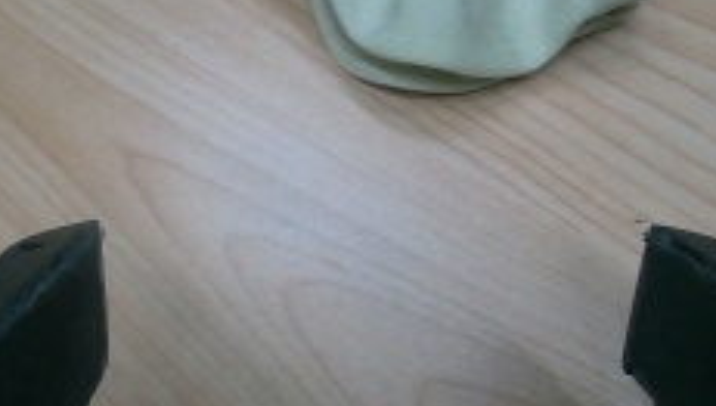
Say how far the point at (556,218) is from the point at (193,153). In inches, please. Just the number.
Answer:
2.9
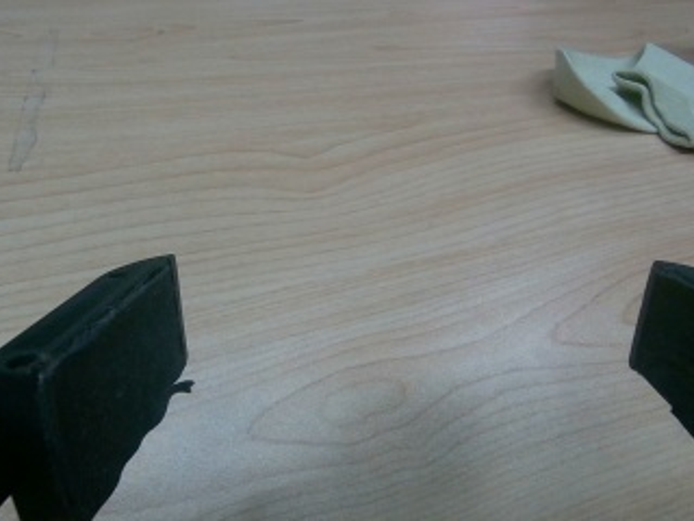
Say how far the point at (250,324) is from the point at (287,79). In inches, please. Just the number.
Answer:
6.8
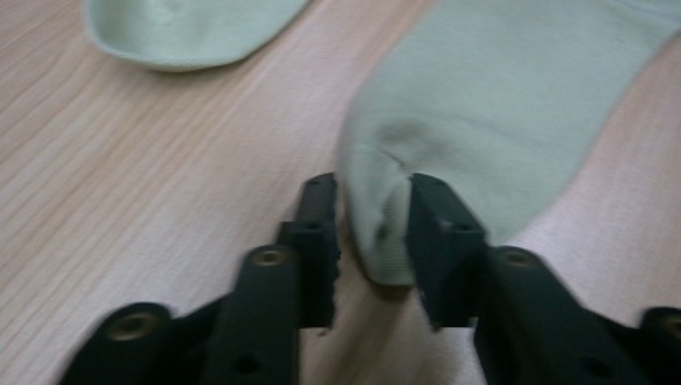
Say how far the point at (400,262) is from the point at (57,63). In inches, please. Just the number.
Answer:
6.2
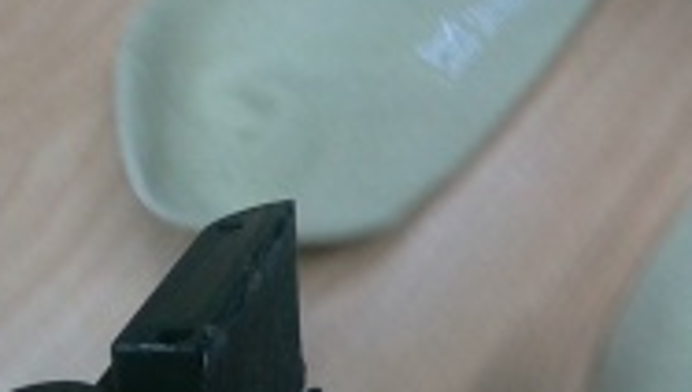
Say how far the point at (5,38) is from the point at (556,223). In inches, please. Just the number.
Answer:
5.1
